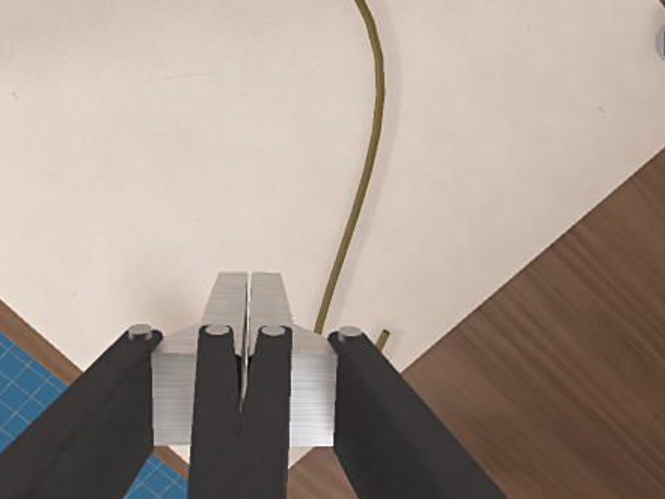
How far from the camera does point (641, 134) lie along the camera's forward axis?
42.1 centimetres

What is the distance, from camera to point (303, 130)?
0.39 meters

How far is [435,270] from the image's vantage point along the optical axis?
0.43 m

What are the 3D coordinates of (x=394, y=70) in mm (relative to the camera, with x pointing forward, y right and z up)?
(387, 39, 116)

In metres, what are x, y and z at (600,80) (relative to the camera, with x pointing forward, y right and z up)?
(0.406, 0.174, 0.111)

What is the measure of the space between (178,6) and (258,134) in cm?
9.4

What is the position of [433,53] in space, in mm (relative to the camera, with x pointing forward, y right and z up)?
(387, 64, 126)

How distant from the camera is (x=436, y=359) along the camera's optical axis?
457mm

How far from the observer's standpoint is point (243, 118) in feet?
1.26

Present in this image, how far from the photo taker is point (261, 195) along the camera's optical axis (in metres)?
0.40

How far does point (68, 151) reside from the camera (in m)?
0.38

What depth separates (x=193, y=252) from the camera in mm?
408

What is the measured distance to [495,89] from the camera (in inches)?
15.72
